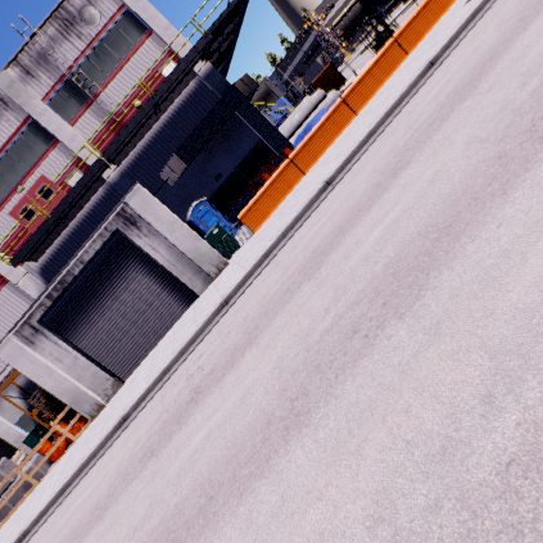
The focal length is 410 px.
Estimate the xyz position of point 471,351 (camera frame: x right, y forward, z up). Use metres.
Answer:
(1.84, 3.88, -0.75)

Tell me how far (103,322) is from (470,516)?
1652cm

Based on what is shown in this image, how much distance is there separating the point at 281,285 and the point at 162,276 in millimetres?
8716

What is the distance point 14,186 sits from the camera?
22544mm

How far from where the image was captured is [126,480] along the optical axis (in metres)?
8.87

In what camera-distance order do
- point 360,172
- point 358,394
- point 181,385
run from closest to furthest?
point 358,394 → point 181,385 → point 360,172

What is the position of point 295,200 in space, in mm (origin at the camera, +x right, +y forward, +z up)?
(841, 15229, 2540)

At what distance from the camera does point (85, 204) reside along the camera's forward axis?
23268 mm

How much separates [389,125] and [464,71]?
2.64 m

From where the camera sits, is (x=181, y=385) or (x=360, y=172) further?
(x=360, y=172)

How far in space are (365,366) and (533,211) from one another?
250 cm

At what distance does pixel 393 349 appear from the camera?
4.81 metres

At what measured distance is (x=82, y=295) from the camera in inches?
656

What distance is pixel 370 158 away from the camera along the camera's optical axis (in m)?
12.1

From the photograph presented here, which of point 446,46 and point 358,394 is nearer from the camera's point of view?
point 358,394

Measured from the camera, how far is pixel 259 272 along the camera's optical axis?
42.0ft

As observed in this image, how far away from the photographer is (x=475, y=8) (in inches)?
545

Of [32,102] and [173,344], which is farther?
[32,102]

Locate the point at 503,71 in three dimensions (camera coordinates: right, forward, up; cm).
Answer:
(451, 855, 389)

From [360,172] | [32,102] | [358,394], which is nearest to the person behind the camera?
[358,394]

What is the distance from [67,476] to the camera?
12781 mm

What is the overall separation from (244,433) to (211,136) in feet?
65.7

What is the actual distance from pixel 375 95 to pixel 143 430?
51.2 feet
